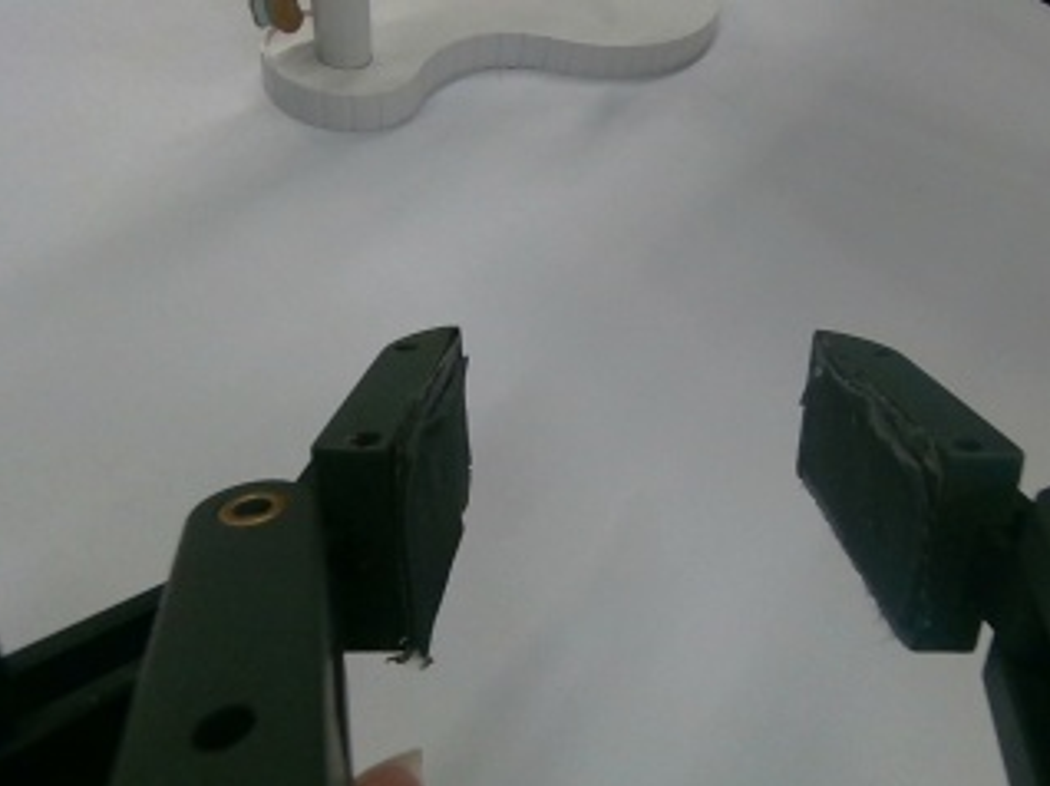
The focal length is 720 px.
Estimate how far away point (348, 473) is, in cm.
7.7
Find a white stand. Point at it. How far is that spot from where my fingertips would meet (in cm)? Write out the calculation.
Where the fingertips would meet: at (622, 365), depth: about 10.8 cm
White stand: at (354, 74), depth: about 26.3 cm
Forward = object depth - fingertip depth = 26.3 - 10.8 = 15.5 cm
Right of the fingertips: about -9.2 cm
Down from the fingertips: about -11.4 cm
Distance = sqrt(forward^2 + right^2 + down^2) = sqrt(15.5^2 + (-9.2)^2 + (-11.4)^2) = 21.3 cm
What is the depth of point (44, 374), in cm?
18.6
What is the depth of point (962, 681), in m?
0.20
